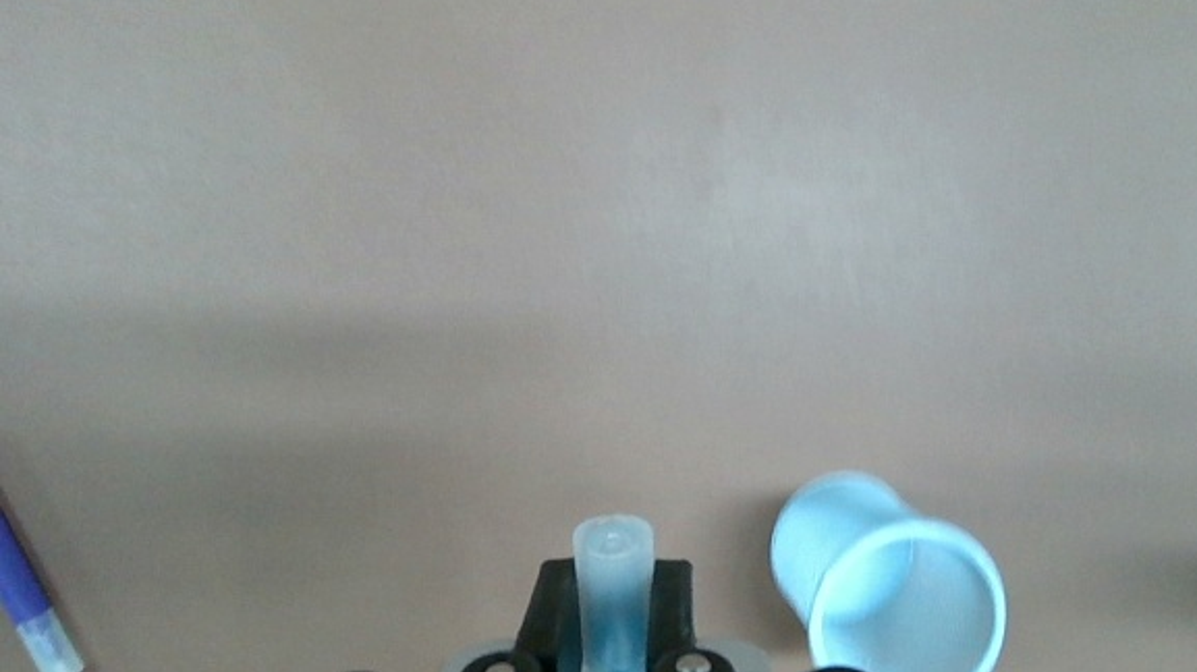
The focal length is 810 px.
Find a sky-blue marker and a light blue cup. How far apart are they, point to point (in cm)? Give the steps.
Sky-blue marker: pixel (615, 573), depth ≈ 14.9 cm
Light blue cup: pixel (895, 596), depth ≈ 43.5 cm
Gap across the image ≈ 17.0 cm
Depth gap = 43.5 - 14.9 = 28.6 cm
Total distance = √(gap across the image² + depth gap²) = √(17.0² + 28.6²) = 33.3 cm
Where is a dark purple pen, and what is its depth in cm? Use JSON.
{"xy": [32, 608], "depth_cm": 38.9}
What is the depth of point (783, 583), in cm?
41.2
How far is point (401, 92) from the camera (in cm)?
40.3
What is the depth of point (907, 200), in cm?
43.6
